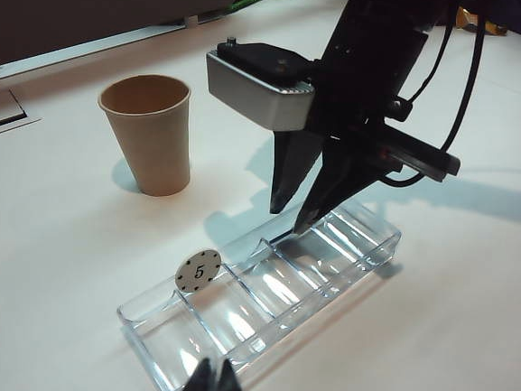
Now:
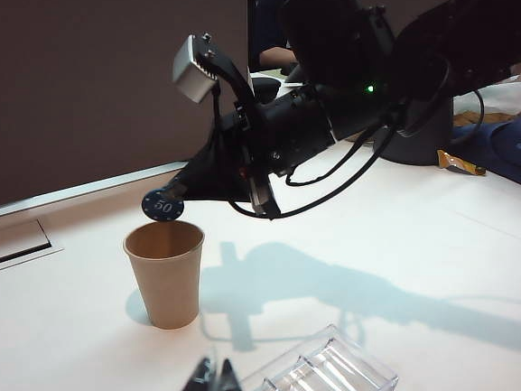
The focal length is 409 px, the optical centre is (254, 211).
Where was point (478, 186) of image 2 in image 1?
[499, 47]
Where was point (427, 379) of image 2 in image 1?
[431, 237]
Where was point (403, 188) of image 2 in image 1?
hidden
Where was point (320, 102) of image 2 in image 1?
moved
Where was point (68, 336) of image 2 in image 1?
[52, 203]
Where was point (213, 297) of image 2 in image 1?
[208, 164]
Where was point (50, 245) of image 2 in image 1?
[25, 115]
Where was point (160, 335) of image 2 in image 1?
[150, 202]
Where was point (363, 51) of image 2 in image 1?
moved
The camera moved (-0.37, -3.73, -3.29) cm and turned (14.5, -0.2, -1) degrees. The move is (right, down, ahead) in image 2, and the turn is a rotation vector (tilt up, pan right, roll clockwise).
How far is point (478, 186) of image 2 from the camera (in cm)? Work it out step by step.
In image 1: (499, 47)
Lens distortion: small
Corrected for the turn = (499, 47) rotated by (-14.5, 0.2, 1) degrees = (487, 162)
Parallax in y = 162 - 186 = -24 px
Pixels from centre = 162 - 211 = -49 px
Depth = (focal length · move down - pixels from centre · move ahead) / parallax = (409 · (-3.73) - (-49) · (-3.29)) / (-24) = (-1525.57 - 161.21) / (-24) = -1686.78 / (-24) = 70.3 cm
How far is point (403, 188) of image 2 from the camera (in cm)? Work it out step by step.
In image 1: hidden, so can't triangulate
Depth ≈ 70.1 cm
